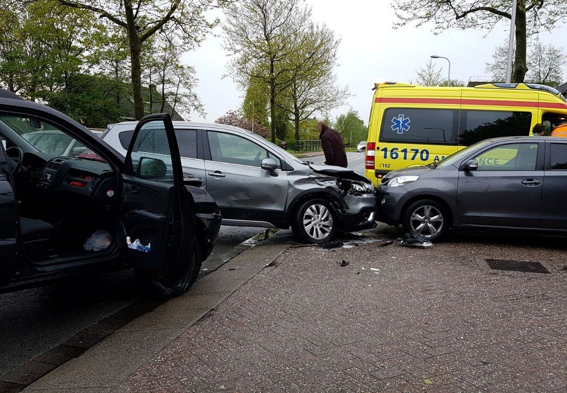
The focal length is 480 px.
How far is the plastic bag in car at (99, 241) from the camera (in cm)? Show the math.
Edge pixels: (84, 242), (111, 241)
Physical span ≈ 24.7 cm
Span in pixels = √((111 - 84)² + (242 - 241)²) = 27 px
Distance = focal length · physical span / span in pixels = 480 · 24.7 / 27 = 439.1 cm
